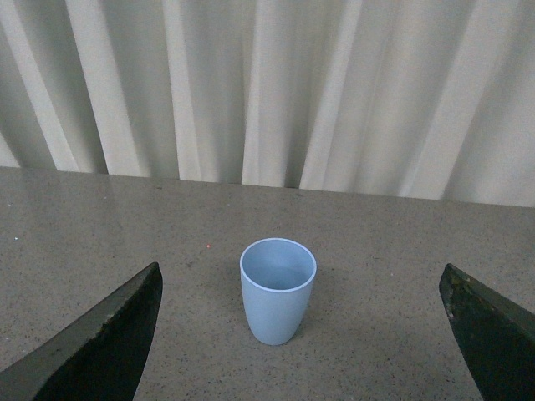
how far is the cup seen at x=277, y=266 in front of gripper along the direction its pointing 22.1 cm
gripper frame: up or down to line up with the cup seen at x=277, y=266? down
